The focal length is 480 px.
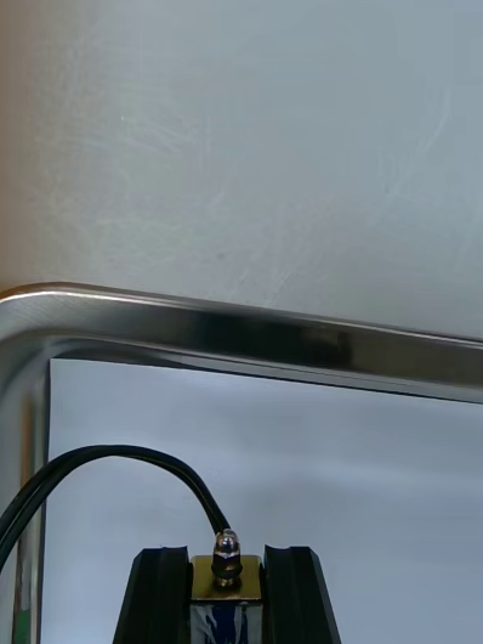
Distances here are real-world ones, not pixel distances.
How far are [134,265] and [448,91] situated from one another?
0.097 meters

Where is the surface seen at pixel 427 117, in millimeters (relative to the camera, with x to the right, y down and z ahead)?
(50, -55, 131)

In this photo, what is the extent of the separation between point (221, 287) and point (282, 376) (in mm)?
31

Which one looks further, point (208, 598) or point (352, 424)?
point (352, 424)

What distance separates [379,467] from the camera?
0.481ft

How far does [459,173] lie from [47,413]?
0.135 m

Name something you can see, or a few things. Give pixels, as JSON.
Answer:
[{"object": "black cable", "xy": [96, 455]}]

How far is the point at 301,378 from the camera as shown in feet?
0.453

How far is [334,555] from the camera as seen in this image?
15.1 cm

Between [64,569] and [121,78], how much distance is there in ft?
0.478

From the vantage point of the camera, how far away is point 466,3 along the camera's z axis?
12.7 centimetres

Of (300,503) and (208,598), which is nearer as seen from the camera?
(208,598)

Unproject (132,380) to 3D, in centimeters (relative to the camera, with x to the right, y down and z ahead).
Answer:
(-3.2, 1.7, 13.7)

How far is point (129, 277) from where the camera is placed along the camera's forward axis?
0.133 m

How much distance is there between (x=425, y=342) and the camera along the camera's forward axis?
11.0 centimetres

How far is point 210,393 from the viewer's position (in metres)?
0.139

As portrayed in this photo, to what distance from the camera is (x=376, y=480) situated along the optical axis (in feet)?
0.483

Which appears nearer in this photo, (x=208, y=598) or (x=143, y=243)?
(x=208, y=598)
